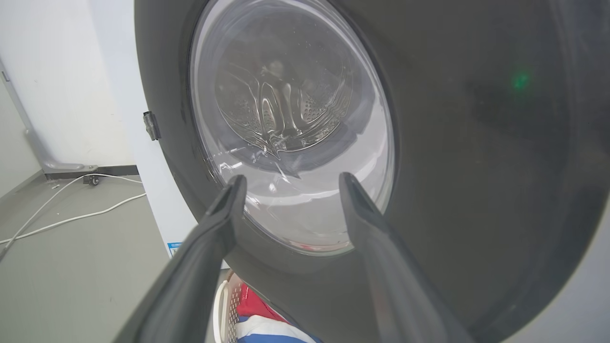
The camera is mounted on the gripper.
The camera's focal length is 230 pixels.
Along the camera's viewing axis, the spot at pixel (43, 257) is 26 in out.
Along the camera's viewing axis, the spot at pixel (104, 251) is 28 in out.
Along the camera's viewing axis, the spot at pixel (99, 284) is 24 in out.
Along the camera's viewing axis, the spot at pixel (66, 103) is 34 in out.
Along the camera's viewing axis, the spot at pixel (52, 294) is 23 in out.
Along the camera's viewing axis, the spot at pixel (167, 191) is 19 in out.
